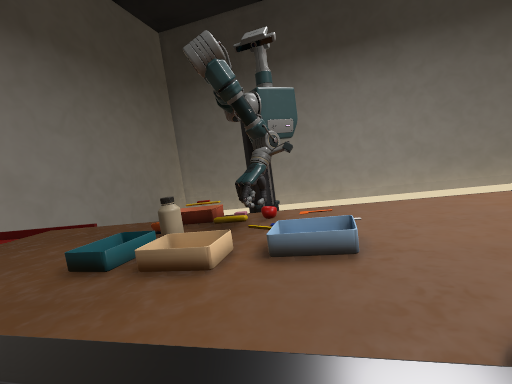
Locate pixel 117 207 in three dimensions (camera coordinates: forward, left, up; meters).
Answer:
(5.370, 2.733, -0.306)

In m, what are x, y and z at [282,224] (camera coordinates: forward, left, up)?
(0.680, -0.066, -0.081)

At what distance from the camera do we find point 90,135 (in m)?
4.939

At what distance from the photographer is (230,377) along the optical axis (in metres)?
0.099

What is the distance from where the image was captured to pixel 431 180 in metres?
6.111

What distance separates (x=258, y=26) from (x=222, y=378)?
7.750 meters

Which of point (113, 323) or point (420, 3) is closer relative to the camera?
point (113, 323)

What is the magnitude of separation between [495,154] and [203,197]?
686.9 centimetres

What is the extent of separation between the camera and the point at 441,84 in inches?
229.22

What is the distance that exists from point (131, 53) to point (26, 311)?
7133 mm

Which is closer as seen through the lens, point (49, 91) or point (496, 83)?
point (49, 91)

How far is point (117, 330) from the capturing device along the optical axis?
14.47 inches

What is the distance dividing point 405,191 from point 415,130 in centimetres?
138.0

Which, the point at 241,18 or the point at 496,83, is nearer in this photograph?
the point at 496,83

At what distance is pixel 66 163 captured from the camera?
4.437 metres

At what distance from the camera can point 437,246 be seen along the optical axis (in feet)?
1.657

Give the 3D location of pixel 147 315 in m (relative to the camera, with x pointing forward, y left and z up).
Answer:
(0.397, 0.158, -0.180)

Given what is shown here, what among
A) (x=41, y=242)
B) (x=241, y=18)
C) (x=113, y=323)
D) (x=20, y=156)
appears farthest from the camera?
(x=241, y=18)

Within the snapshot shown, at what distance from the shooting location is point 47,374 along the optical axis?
0.376ft

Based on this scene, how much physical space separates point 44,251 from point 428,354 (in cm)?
112.4

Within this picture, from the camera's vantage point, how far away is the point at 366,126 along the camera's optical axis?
248.74 inches

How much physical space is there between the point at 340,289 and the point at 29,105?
5157 millimetres

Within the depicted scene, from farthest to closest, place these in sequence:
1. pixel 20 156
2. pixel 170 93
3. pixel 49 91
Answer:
pixel 170 93 → pixel 49 91 → pixel 20 156
